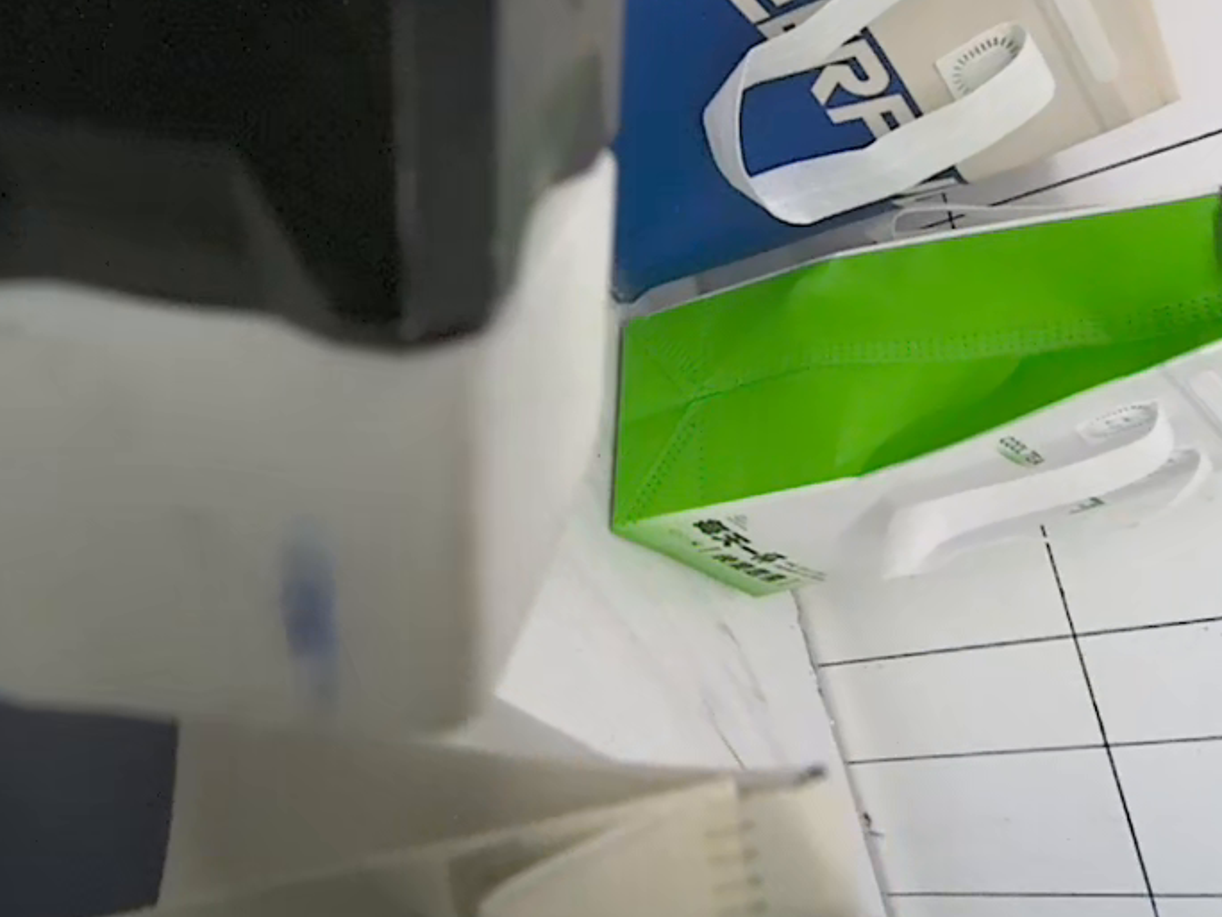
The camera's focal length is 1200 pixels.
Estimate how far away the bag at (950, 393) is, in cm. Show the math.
Physical span ≈ 11.6 cm
Edge pixels: (915, 240), (984, 543)
Span in the image = √((984 − 915)² + (543 − 240)²) = 311 px
Distance from the camera = focal length × physical span ÷ span in the image = 1200 × 11.6 ÷ 311 = 44.8 cm
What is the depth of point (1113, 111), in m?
0.46
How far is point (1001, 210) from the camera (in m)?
0.61
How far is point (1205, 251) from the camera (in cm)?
41.8
